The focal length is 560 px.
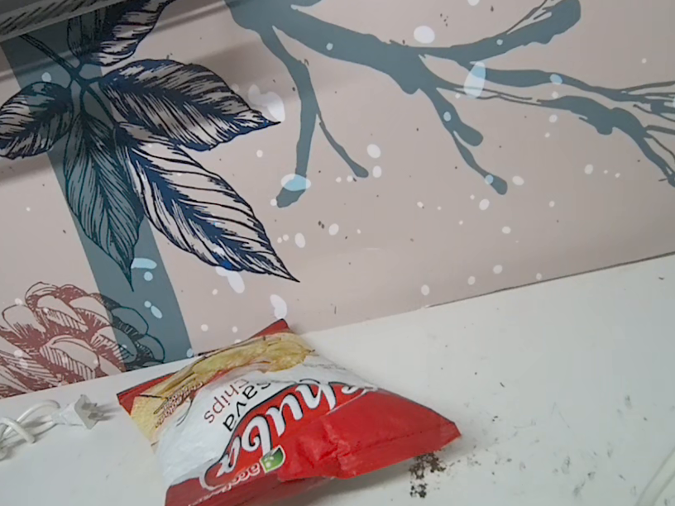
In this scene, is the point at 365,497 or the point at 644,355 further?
the point at 644,355

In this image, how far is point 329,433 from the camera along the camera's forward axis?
0.340 m

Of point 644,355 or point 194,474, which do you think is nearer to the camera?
point 194,474

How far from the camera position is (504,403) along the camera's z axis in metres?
0.425

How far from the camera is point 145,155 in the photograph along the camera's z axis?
22.95 inches

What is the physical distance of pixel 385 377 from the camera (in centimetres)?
49.0

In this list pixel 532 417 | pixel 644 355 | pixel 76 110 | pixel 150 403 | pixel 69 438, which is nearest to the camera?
pixel 532 417

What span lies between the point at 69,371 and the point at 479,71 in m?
0.562

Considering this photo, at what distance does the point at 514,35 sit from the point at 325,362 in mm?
337

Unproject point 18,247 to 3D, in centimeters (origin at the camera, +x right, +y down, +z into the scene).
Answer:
(-36.6, -0.6, 61.5)

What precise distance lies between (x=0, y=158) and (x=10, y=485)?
1.044ft

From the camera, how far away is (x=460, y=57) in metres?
0.546

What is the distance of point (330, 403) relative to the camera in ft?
1.211

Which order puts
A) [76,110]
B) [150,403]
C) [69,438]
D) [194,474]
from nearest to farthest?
[194,474] → [150,403] → [69,438] → [76,110]

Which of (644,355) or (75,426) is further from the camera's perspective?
(75,426)

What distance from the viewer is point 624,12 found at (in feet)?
1.731

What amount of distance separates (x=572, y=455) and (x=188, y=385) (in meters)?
0.290

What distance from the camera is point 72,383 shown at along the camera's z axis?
66.1cm

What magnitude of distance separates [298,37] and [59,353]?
0.442m

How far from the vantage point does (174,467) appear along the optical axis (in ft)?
1.267

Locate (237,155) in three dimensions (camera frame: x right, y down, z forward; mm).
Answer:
(-107, -96, 583)

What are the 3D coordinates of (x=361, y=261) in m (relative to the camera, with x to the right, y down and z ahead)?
(0.024, 0.009, 0.613)

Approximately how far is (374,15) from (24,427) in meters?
0.516
